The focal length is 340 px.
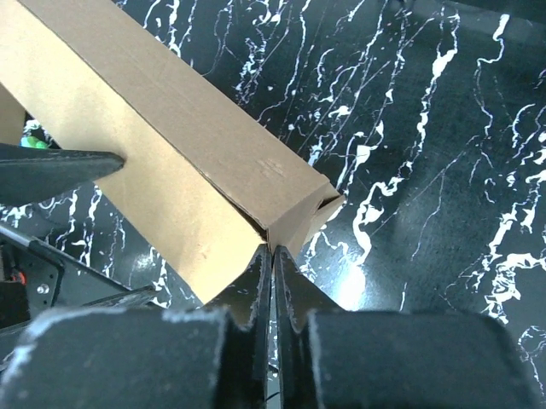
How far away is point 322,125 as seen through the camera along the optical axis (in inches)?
13.62

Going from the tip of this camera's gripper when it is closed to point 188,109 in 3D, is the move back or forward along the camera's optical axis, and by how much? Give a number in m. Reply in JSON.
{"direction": "forward", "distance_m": 0.039}

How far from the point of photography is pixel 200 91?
199mm

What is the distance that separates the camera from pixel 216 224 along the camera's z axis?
0.172 m

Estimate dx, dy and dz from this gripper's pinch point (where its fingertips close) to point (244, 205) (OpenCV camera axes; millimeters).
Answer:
(-13, -20, 8)

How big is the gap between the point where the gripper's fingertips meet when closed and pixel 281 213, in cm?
1.9

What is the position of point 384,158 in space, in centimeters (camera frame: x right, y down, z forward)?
(10.7, -4.9, 33.0)

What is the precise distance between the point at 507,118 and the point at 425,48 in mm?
99

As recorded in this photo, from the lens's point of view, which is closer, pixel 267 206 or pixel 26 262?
pixel 267 206

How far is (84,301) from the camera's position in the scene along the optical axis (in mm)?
449

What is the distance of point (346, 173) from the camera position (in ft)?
1.121

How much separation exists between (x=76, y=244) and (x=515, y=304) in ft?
1.684

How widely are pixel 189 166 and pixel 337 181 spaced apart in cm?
20.4

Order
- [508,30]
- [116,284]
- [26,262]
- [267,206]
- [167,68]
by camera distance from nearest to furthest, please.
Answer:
[267,206], [167,68], [508,30], [116,284], [26,262]

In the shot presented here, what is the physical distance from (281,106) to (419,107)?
0.454ft

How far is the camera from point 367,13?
32.8 centimetres

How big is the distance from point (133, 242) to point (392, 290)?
31.3cm

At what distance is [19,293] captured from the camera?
0.627 feet

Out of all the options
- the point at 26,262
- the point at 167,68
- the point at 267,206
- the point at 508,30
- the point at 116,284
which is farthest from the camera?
the point at 26,262

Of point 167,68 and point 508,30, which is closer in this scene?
point 167,68

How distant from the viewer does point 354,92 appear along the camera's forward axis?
1.099ft

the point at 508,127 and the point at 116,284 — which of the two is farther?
the point at 116,284

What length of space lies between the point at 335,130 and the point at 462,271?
18.4 cm

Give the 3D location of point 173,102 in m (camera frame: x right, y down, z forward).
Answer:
(-0.058, -0.060, 0.189)

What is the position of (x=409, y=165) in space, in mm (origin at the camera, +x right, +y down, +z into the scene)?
(129, -41, 324)

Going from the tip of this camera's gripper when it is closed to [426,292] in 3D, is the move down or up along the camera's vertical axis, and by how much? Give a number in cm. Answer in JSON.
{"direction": "down", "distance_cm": 6.4}

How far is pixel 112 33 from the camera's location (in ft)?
0.690
